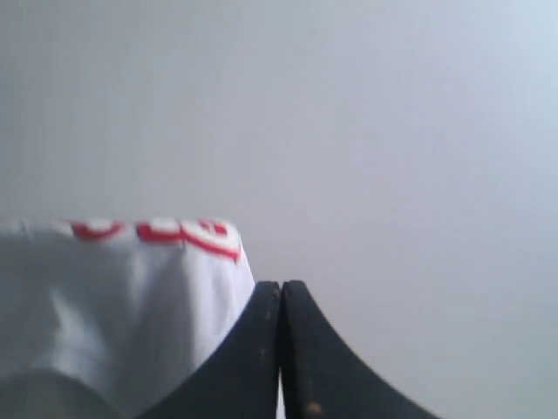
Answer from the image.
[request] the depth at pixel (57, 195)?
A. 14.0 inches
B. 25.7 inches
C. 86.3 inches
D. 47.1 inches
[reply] B
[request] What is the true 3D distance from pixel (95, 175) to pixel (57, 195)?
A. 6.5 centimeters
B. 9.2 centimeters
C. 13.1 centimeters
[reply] A
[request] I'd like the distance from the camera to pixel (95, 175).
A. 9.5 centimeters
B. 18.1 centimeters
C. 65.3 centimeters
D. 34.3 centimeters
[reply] C
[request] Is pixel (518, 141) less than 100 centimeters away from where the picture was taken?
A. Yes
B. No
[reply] A
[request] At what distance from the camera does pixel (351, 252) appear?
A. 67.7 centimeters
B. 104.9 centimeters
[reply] A
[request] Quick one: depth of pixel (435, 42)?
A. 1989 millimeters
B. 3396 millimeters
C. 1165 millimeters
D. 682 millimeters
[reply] D
